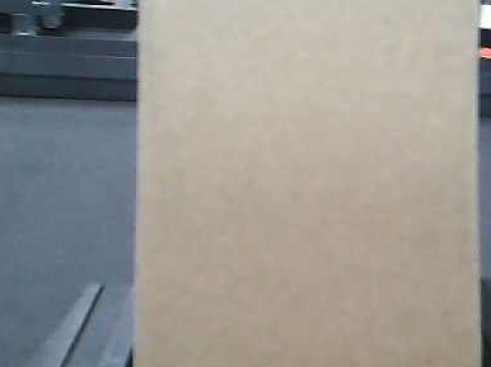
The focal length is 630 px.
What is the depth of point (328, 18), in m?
0.086
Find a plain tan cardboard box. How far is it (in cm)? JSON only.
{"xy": [308, 347], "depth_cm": 8.6}
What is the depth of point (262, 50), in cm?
8.6
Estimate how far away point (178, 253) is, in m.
0.086
